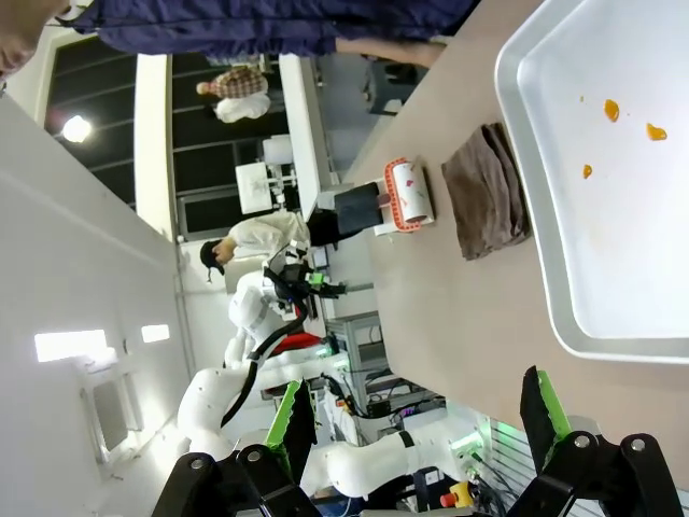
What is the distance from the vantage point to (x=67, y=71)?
16.033ft

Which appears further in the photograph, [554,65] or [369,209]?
[369,209]

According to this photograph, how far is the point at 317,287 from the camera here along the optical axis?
2.986ft

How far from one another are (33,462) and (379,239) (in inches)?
83.80

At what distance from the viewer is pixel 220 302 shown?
5731mm

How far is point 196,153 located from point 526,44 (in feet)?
21.265

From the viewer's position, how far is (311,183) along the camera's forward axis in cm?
197.5

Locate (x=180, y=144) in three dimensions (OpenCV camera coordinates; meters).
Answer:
(-2.659, -2.097, 5.999)

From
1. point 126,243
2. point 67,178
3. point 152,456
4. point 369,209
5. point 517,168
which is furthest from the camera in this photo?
point 126,243

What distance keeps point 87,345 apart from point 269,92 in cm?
434.9

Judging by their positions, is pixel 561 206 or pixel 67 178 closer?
pixel 561 206

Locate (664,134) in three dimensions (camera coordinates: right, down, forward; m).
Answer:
(0.269, -0.112, 0.229)

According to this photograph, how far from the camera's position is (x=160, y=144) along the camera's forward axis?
565.3 centimetres

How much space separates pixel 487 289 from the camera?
56.1cm

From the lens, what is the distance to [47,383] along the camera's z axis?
6.128 feet

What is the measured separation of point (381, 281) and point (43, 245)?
2363 mm

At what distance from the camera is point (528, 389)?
0.128 metres

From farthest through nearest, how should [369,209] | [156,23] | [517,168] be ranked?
[369,209]
[156,23]
[517,168]

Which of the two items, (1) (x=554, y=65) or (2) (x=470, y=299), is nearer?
(1) (x=554, y=65)

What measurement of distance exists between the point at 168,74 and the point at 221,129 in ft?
4.770

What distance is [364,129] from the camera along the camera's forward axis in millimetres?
3404

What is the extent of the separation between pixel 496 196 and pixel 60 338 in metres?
2.734

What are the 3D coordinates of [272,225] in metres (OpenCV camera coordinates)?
(-0.458, -0.308, 2.684)
